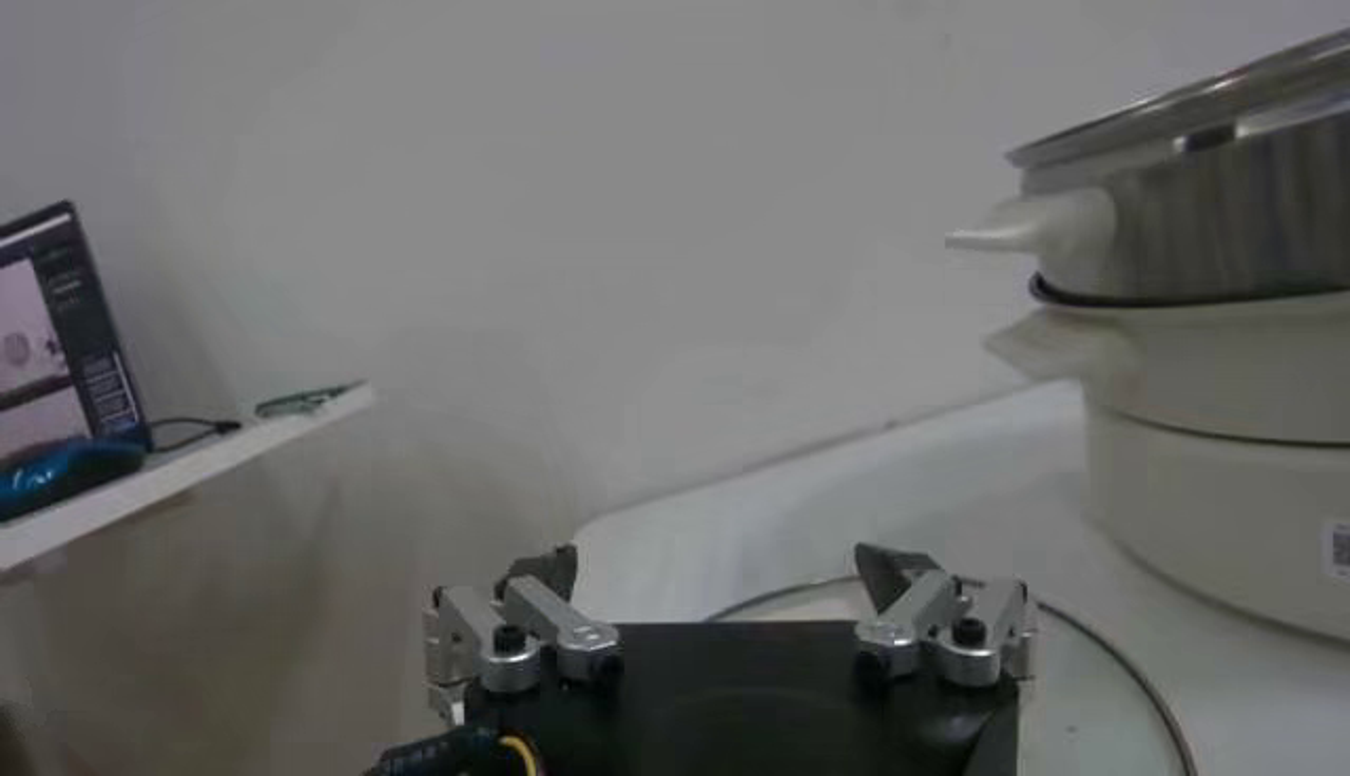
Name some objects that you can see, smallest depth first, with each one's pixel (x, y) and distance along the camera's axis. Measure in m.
round metal lid: [1306, 70], 0.206 m
white electric steamer pot: [1190, 243], 0.250 m
blue computer mouse: [53, 475], 0.436 m
laptop: [64, 370], 0.680 m

